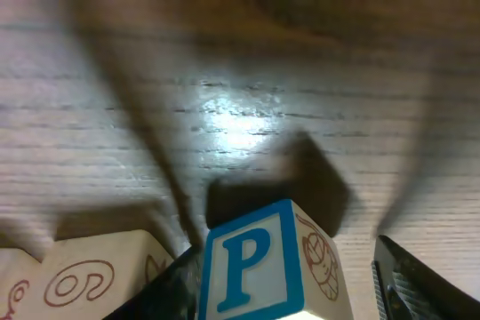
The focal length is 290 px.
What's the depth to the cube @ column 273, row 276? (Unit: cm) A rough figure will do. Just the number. 7
